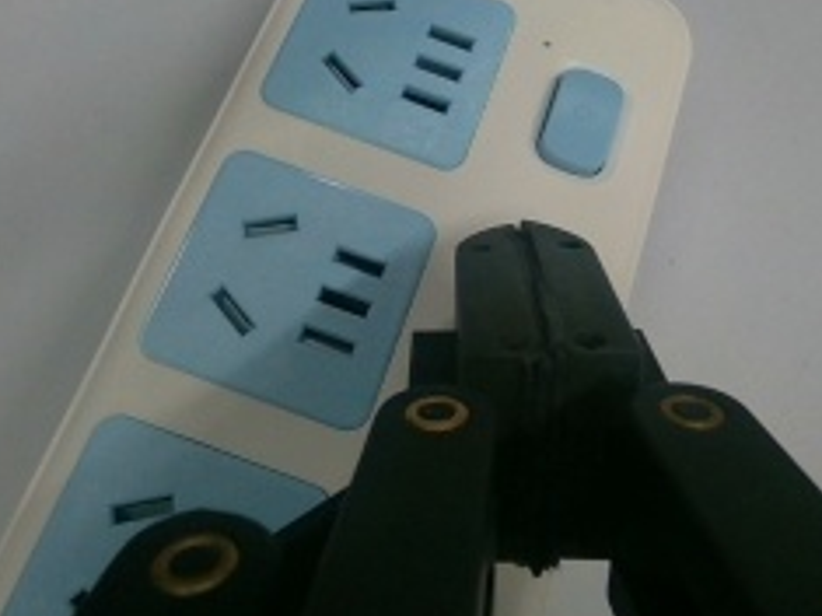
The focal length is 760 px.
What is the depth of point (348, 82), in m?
0.13
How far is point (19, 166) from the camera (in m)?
0.14
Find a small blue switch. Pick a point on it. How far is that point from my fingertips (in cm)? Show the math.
Where the fingertips would meet: pixel (512, 292), depth ≈ 11.4 cm
Small blue switch: pixel (585, 110), depth ≈ 12.7 cm
Forward = object depth − fingertip depth = 12.7 − 11.4 = 1.3 cm
Right of the fingertips ≈ 1.3 cm
Down from the fingertips ≈ -2.9 cm
Straight-line distance = √(forward² + right² + down²) = √(1.3² + 1.3² + (-2.9)²) = 3.4 cm
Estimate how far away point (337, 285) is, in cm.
11.3
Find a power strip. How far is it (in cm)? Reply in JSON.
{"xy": [449, 106], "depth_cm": 12.4}
